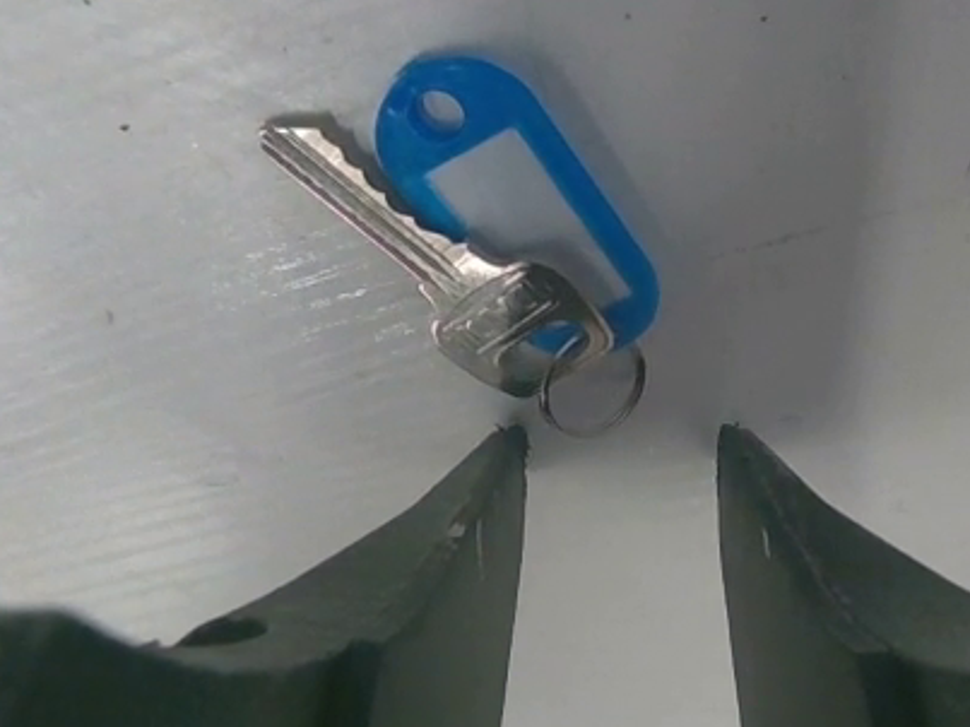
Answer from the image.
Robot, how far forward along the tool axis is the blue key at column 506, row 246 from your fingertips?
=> 1.1 centimetres.
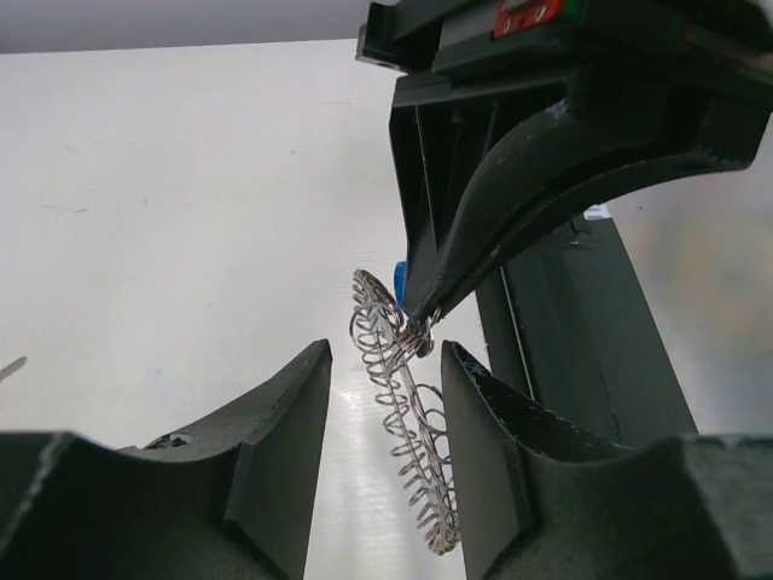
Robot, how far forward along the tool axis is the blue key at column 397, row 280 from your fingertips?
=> 5.8 centimetres.
